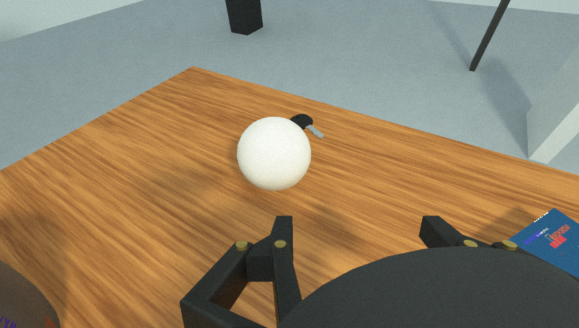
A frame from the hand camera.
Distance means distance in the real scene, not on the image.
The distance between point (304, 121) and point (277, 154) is 0.13 meters.
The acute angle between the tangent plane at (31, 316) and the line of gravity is 6°.
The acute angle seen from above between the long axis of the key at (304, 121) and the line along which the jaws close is 55°.
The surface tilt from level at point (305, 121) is 1°.
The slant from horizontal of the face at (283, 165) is 63°.
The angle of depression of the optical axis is 46°.
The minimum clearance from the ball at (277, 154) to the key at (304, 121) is 0.05 meters.
